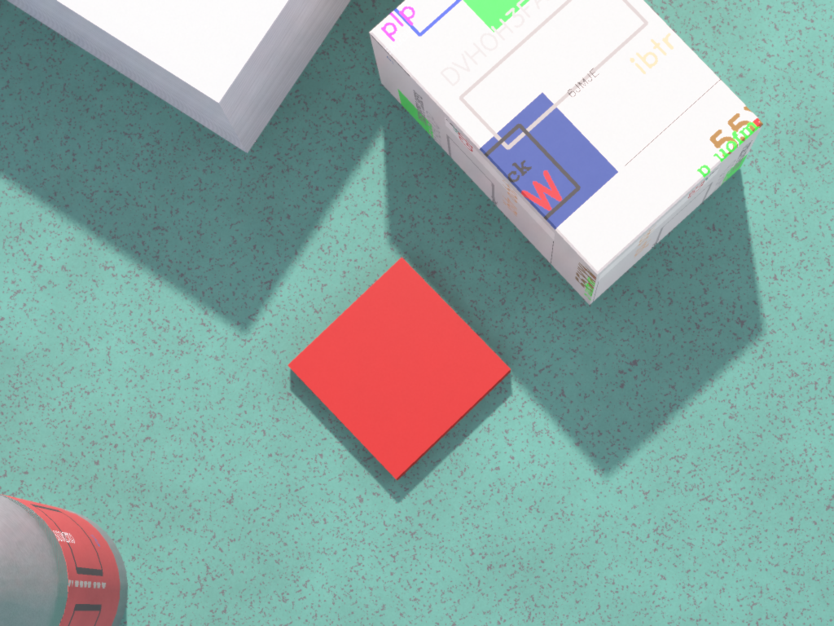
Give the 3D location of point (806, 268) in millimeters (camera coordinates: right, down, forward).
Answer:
(147, -17, 730)

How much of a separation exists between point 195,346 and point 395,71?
131mm

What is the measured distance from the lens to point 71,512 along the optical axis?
0.712 meters

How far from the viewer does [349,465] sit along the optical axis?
2.385 ft

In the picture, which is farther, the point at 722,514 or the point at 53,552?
the point at 722,514

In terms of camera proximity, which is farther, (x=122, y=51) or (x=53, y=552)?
(x=122, y=51)

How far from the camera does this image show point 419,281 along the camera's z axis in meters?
0.727

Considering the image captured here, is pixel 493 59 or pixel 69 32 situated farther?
pixel 69 32

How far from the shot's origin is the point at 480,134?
2.213 ft

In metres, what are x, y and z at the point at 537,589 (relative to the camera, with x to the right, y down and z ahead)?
(0.044, 0.102, 0.717)

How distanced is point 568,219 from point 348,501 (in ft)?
0.461

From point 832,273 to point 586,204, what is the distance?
0.117m

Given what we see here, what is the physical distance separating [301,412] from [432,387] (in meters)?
0.051

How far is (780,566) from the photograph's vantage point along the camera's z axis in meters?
0.714

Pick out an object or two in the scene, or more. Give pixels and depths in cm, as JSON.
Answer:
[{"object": "box", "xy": [569, 119], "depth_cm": 67.4}]

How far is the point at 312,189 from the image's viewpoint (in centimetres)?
74.4

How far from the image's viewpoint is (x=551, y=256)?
719 mm

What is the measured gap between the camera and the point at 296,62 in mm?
735
